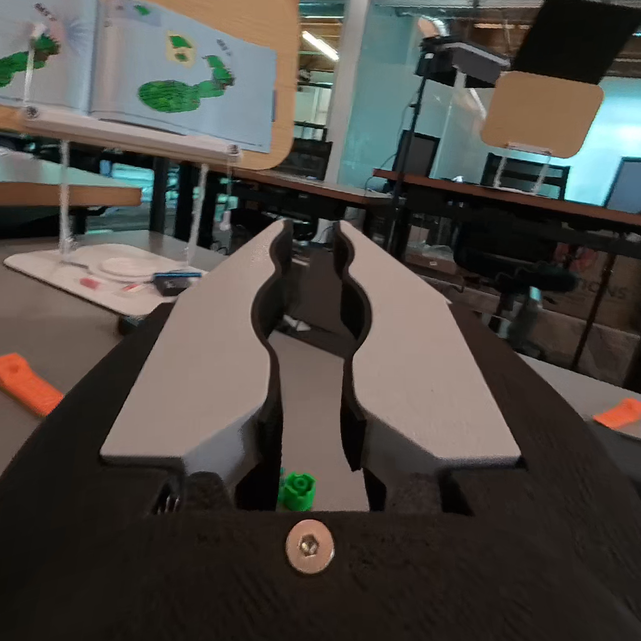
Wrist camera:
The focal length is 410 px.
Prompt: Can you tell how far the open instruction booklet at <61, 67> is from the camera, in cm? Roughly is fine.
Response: It's about 36cm away.

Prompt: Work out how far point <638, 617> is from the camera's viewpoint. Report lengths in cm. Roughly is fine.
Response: 5cm.

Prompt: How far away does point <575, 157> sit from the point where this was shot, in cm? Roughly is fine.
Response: It's about 312cm away.

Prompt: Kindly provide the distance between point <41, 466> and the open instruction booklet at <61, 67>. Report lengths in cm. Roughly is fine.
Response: That's roughly 45cm.

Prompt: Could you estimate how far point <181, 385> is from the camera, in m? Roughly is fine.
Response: Approximately 0.08m.

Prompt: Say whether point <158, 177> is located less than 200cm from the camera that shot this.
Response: yep

